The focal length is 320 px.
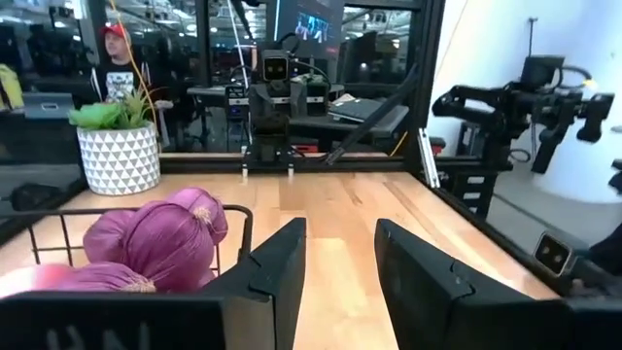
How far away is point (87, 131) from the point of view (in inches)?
22.54

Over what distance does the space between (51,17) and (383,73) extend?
3.052 metres

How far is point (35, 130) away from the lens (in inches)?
91.04

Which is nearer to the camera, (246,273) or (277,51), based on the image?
(246,273)

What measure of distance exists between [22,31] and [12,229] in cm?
312.9

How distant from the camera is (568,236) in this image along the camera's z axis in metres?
0.392

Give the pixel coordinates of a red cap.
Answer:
(115, 30)

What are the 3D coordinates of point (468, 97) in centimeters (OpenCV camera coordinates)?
(41.2, -21.5, 83.2)

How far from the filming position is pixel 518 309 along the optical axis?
43 mm

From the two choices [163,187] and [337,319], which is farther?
[163,187]

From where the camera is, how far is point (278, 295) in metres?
0.060

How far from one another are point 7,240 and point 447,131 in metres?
4.044

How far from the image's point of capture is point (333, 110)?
1101 mm

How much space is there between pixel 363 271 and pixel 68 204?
1.781ft

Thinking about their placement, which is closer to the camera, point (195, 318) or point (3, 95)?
point (195, 318)

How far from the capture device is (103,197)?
1.981 ft

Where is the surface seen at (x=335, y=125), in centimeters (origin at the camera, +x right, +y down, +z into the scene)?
(7.3, -17.6, 105.6)

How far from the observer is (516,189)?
10.364ft
